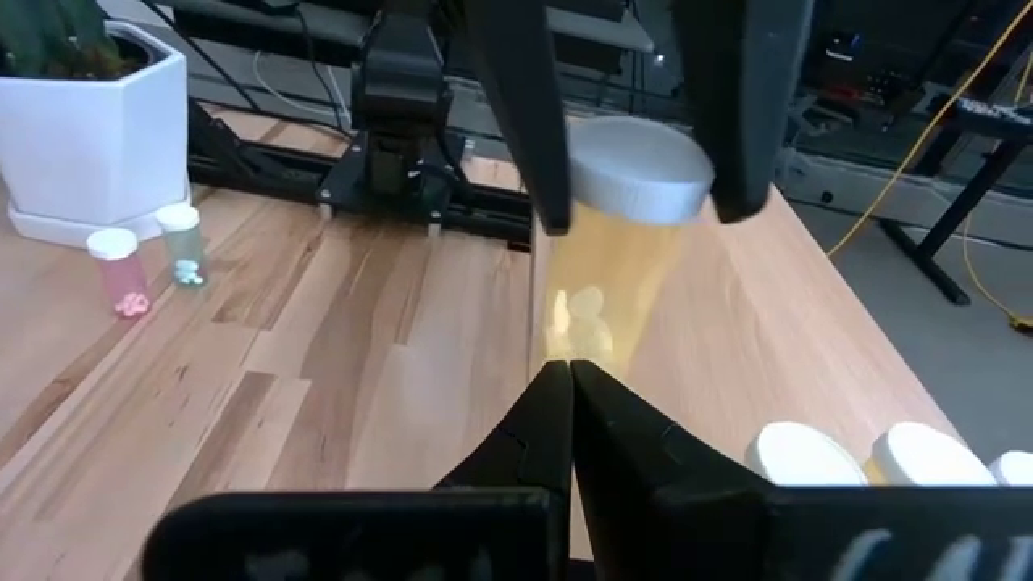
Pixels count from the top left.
[request] Which side of the image would the pink bottle seen at <113, 244> move toward on its way to the yellowish bottle seen at <662, 196>, the left or the right?
[reply] right
[request] Toward the yellowish bottle seen at <662, 196>: does the pink bottle seen at <113, 244> go closer to the camera or farther from the camera?
[reply] closer
[request] From the camera's view, to reach the white cap seen at <794, 454>, which way must the pink bottle seen at <113, 244> travel horizontally?
[reply] right
[request] When the white cap seen at <794, 454> is moved to the yellowish bottle seen at <662, 196>, is the motion up or down in the image?
[reply] up
[request] With the camera as the reference point, is the white cap seen at <794, 454> closer or farther than the pink bottle seen at <113, 244>?
[reply] closer
